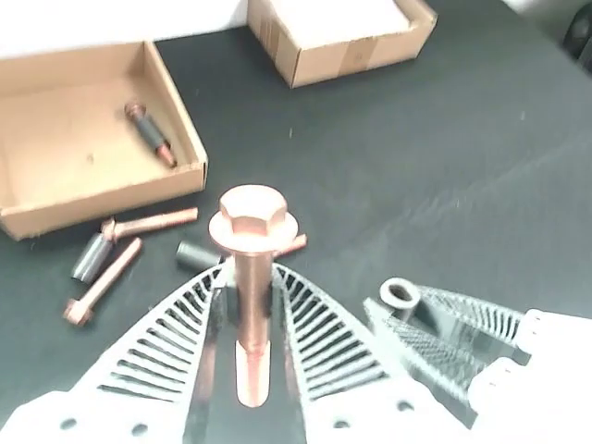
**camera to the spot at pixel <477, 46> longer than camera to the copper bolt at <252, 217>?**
Yes

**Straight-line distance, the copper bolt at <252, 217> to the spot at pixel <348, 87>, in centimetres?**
Roughly 42.8 centimetres in a straight line.

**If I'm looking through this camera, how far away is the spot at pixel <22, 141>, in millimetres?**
The spot at pixel <22, 141> sits about 365 millimetres away.

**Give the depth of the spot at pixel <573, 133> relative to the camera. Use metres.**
0.534 metres, roughly.

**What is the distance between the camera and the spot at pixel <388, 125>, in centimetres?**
Its depth is about 47.6 centimetres.

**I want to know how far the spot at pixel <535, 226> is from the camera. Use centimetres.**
The camera is 44.0 centimetres from the spot at pixel <535, 226>.

